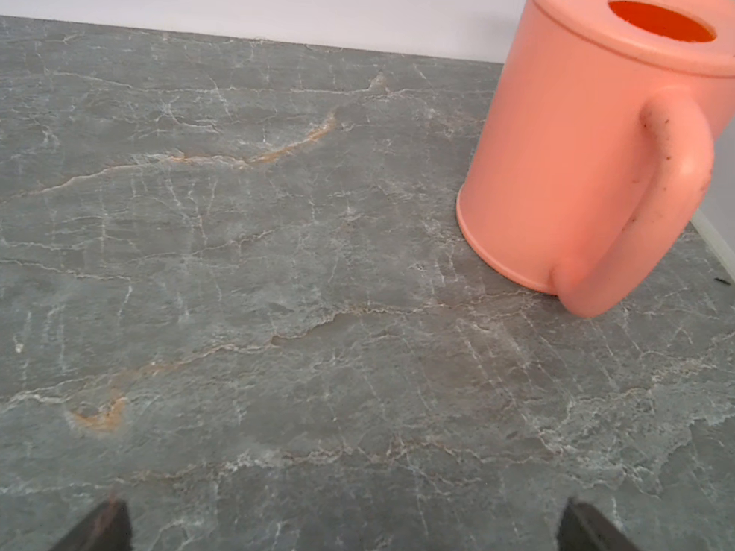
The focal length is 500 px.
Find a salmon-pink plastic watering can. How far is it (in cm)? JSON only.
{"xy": [641, 56], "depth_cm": 17.4}
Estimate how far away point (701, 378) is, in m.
0.225
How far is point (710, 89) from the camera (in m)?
0.175
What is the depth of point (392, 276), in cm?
24.5
